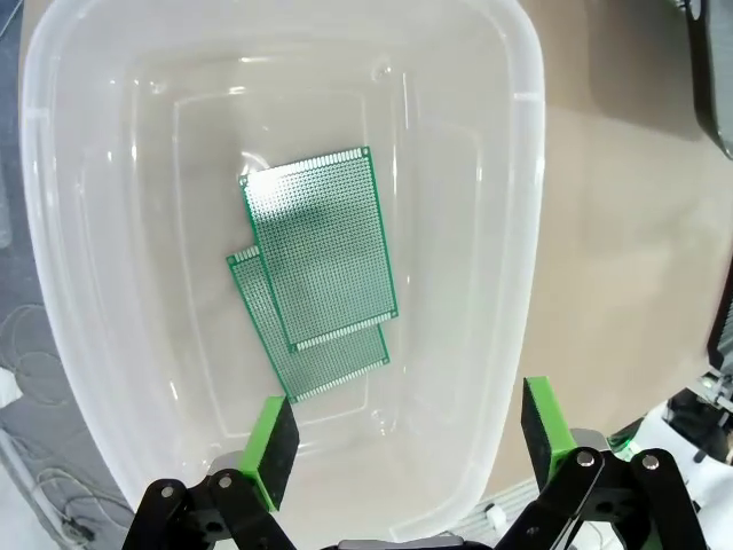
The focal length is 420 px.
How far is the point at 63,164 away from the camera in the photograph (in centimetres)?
12.4

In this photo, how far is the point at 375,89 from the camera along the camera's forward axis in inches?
9.32

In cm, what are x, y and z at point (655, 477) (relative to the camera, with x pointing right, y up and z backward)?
(7.4, -5.0, -8.0)

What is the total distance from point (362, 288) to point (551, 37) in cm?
24.6

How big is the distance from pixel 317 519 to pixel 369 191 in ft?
0.770

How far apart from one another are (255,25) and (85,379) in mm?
201

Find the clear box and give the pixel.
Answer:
(514, 229)

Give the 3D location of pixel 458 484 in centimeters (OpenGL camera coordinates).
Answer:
(6.4, -14.2, -26.2)

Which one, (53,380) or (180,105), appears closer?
(180,105)

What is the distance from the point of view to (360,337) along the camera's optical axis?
0.966 feet

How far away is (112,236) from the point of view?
0.688 ft

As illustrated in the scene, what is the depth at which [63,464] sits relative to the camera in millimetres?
1162

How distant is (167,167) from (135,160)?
0.020 metres

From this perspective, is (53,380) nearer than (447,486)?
No

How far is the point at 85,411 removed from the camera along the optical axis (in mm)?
138

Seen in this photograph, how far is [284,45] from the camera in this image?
8.23 inches

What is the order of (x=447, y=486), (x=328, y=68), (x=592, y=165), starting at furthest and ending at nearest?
(x=592, y=165)
(x=447, y=486)
(x=328, y=68)

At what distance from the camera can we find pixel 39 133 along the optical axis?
0.103 meters
